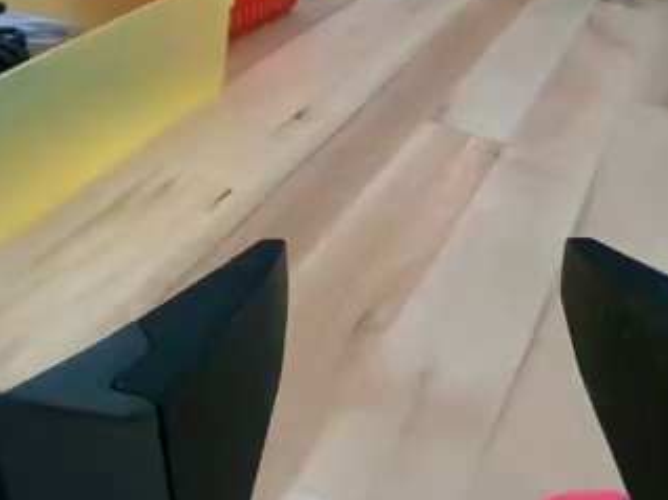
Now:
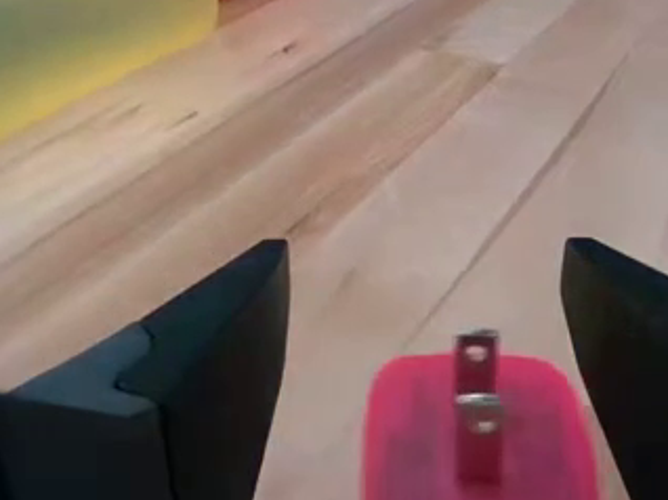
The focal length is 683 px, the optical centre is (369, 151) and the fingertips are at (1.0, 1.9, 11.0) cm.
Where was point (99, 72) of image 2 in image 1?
[123, 140]
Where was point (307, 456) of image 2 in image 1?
out of view
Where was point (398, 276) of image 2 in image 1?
[463, 374]
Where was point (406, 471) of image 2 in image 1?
out of view
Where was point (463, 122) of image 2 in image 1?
[483, 207]
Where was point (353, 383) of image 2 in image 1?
[443, 487]
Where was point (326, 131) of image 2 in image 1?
[362, 214]
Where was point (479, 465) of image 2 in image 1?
out of view
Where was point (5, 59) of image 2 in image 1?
[47, 144]
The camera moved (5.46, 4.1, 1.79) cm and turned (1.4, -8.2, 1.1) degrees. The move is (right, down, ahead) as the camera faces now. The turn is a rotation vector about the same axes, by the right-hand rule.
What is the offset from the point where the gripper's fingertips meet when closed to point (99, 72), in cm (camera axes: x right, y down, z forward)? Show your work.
In image 1: (123, 140)
Lens distortion: small
Corrected for the turn = (123, 140) rotated by (-1.4, 8.2, -1.1) degrees = (229, 160)
Disparity in x = 229 - 99 = 130 px
Pixels from centre = 229 - 369 = -140 px
Depth = (focal length * move right - pixels from centre * move ahead) / disparity = (683 * 5.46 - (-140) * 1.79) / 130 = (3729.18 - (-250.6)) / 130 = 3979.78 / 130 = 30.6 cm
Right of the camera = (x - centre x) * depth / focal length = (99 - 369) * 30.6 / 683 = -12.1 cm
Down from the camera = (y - centre y) * depth / focal length = (72 - 151) * 30.6 / 683 = -3.5 cm
From the fingertips = (right, down, depth) - fingertips = (-12.1, -3.5, 30.6) - (1.0, 1.9, 11.0) = (-13.1, -5.4, 19.6) cm
Would closing now pinch that exact spot? no
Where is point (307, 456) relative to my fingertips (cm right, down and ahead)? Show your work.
In image 1: out of view, so can't triangulate
Depth: about 14.4 cm
Right of the camera = (x - centre x) * depth / focal length = (307 - 369) * 14.4 / 683 = -1.3 cm
Down from the camera = (y - centre y) * depth / focal length = (456 - 151) * 14.4 / 683 = 6.4 cm
From the fingertips = (right, down, depth) - fingertips = (-1.3, 6.4, 14.4) - (1.0, 1.9, 11.0) = (-2.3, 4.5, 3.4) cm
Would closing now pinch that exact spot? no
